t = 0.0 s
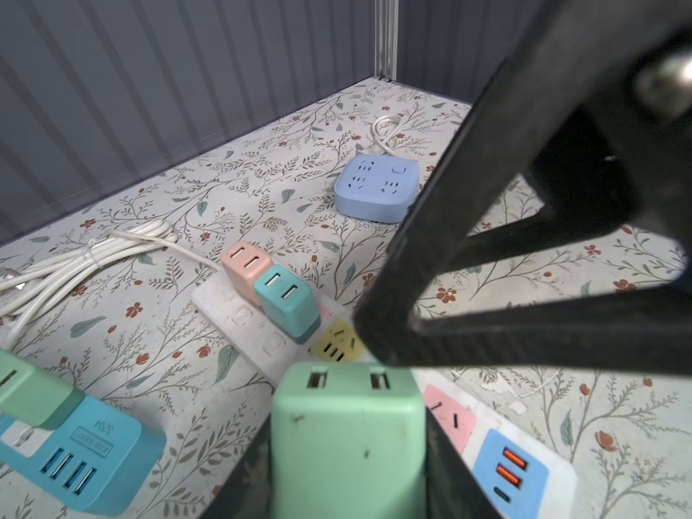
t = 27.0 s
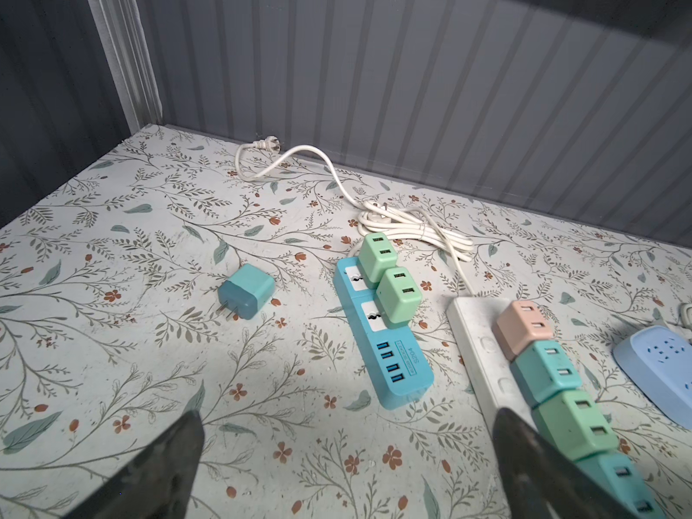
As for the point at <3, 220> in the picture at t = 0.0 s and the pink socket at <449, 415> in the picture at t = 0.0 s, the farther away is the point at <3, 220> in the picture at t = 0.0 s.
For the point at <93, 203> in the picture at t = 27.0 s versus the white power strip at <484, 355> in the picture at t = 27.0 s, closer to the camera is the white power strip at <484, 355> in the picture at t = 27.0 s.
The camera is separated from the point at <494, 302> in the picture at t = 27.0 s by 35.9 centimeters.
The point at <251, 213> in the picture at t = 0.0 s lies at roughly 38.8 centimeters from the camera.
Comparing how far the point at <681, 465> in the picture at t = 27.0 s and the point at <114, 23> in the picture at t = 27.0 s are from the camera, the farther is the point at <114, 23> in the picture at t = 27.0 s.
